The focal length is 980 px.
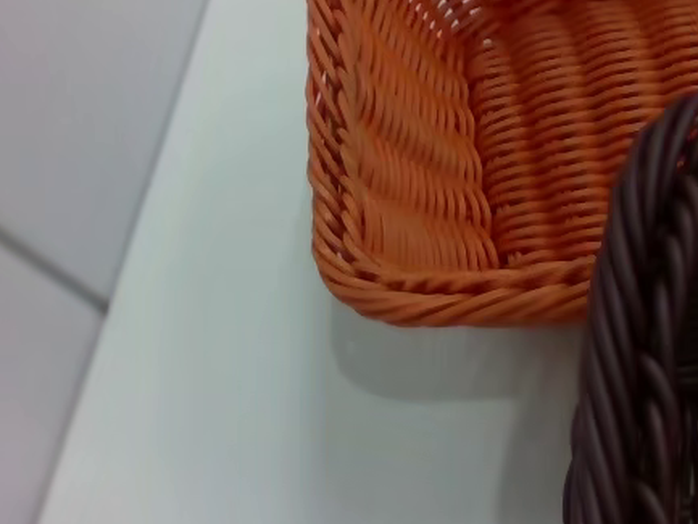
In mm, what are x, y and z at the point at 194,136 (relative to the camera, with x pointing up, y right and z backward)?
(67, -82, -518)

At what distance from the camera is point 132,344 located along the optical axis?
1.532ft

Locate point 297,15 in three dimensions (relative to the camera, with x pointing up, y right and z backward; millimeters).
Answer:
(131, -27, -523)

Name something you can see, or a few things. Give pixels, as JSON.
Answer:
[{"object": "orange basket", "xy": [458, 120]}, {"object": "brown basket", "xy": [668, 411]}]

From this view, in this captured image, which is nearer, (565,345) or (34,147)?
(565,345)

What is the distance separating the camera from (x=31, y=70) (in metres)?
0.441

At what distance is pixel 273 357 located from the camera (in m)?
0.427

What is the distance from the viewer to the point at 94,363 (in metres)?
0.474

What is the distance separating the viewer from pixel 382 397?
0.393 m

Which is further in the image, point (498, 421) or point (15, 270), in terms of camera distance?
point (15, 270)

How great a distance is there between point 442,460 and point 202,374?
124mm

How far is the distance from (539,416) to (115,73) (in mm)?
275

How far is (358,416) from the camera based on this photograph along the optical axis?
0.394 metres

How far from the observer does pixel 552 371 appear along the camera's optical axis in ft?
1.207

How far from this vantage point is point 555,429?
1.172 feet

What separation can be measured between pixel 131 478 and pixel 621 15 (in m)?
0.284

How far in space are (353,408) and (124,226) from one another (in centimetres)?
17.9
